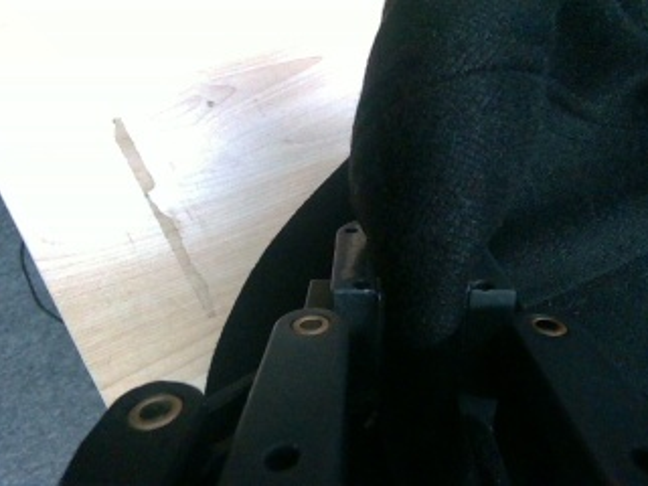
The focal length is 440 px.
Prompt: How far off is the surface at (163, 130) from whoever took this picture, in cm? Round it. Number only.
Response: 32

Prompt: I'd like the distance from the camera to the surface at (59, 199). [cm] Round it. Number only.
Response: 30

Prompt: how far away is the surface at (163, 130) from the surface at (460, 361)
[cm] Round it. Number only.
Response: 29

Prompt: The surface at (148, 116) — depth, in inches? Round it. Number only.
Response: 12

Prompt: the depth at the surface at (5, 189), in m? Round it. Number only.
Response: 0.30

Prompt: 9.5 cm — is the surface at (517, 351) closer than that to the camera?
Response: Yep.

